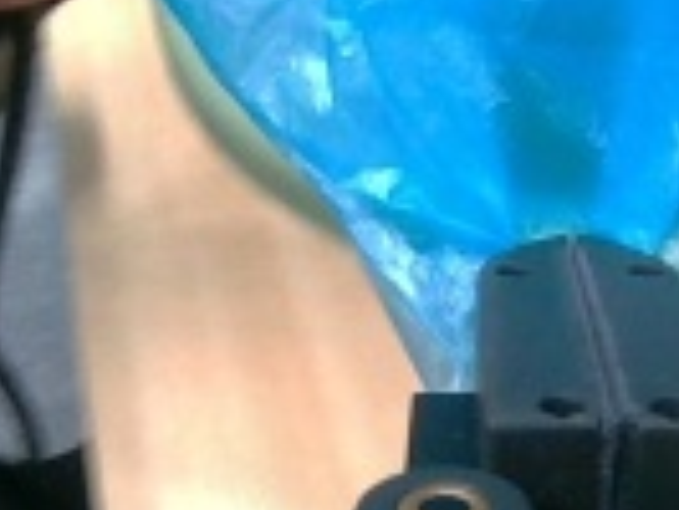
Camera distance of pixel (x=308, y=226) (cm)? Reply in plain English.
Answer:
Relative to the camera, pixel (x=308, y=226) sits at a depth of 43 cm.
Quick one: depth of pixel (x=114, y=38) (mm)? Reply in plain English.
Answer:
In this image, the depth of pixel (x=114, y=38) is roughly 579 mm.
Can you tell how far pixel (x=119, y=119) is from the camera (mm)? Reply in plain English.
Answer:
Pixel (x=119, y=119) has a depth from the camera of 524 mm.
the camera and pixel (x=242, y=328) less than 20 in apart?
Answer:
yes
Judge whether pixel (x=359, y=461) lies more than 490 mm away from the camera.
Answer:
no
